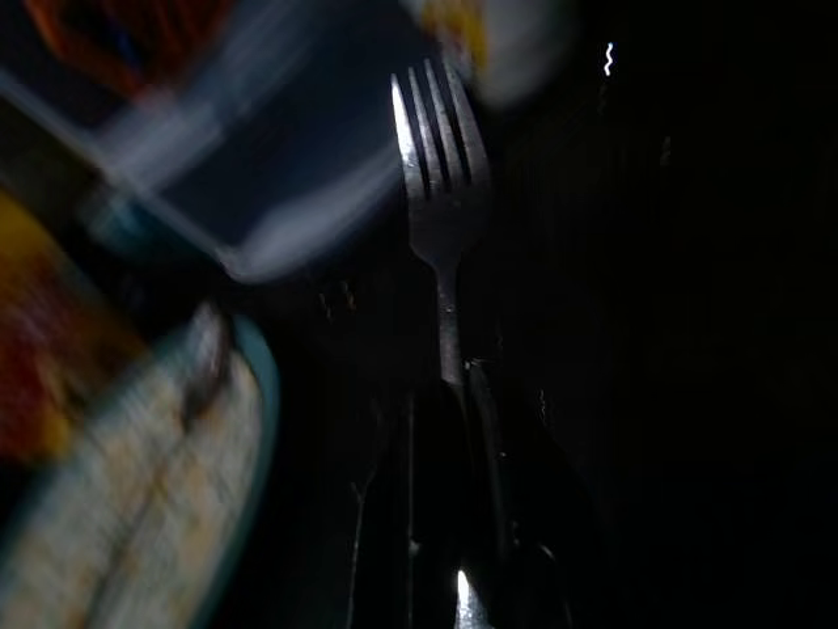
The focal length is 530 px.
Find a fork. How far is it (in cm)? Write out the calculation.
Position in the image: (447, 202)
Edge pixels: (410, 236), (484, 227)
Span in the image = sqrt((484 - 410)**2 + (236 - 227)**2) = 75 px
Actual span ~ 2.0 cm
Depth = focal length * actual span / span in the image = 530 * 2.0 / 75 = 14.1 cm
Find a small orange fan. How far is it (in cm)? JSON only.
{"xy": [132, 45], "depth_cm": 25.6}
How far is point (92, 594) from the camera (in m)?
0.218
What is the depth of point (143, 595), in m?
0.196
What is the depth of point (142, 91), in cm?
27.2
